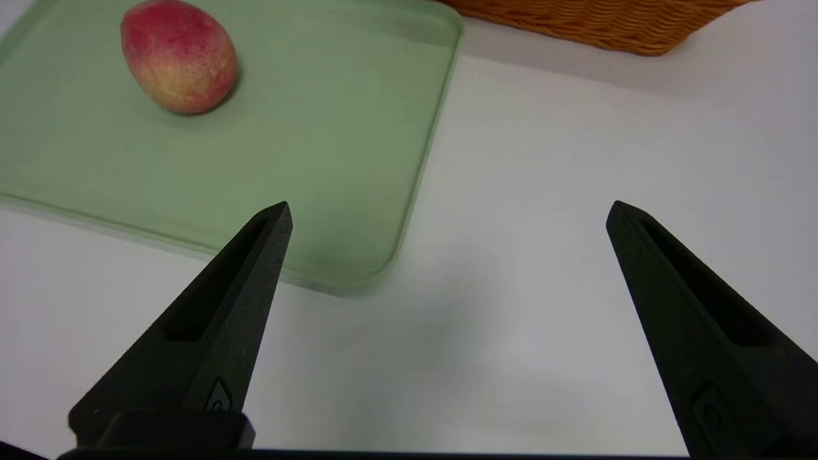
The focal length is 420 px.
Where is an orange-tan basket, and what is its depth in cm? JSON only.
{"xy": [637, 26], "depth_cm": 32.1}
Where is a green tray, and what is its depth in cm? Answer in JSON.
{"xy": [314, 141], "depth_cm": 31.5}
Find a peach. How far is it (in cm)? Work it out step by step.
Position in the image: (177, 45)
Edge pixels: (134, 76), (225, 30)
Size in the image = √((225 − 134)² + (76 − 30)²) = 102 px
Actual size ≈ 7.0 cm
Depth = focal length × actual size ÷ size in the image = 420 × 7.0 ÷ 102 = 28.8 cm
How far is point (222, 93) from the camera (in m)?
0.315
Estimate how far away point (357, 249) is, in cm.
28.0
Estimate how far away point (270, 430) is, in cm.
23.9
